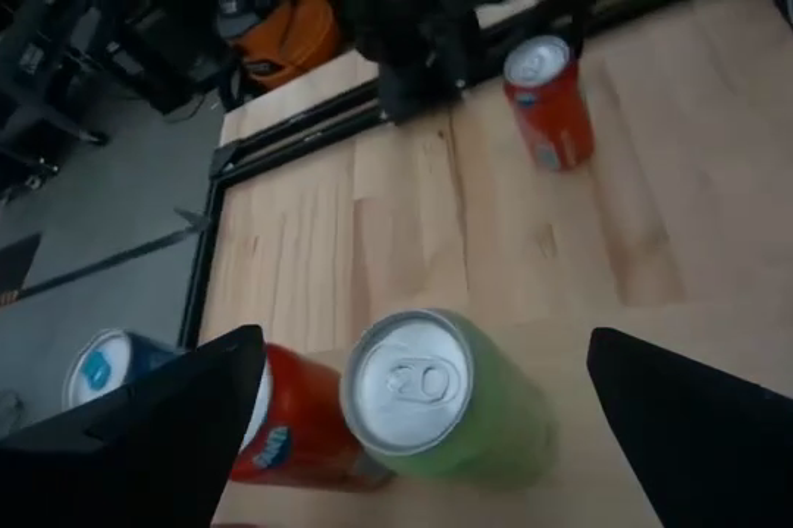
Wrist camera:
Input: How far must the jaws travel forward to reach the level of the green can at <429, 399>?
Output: Approx. 4.9 cm
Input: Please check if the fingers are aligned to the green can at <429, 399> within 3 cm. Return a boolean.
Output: False
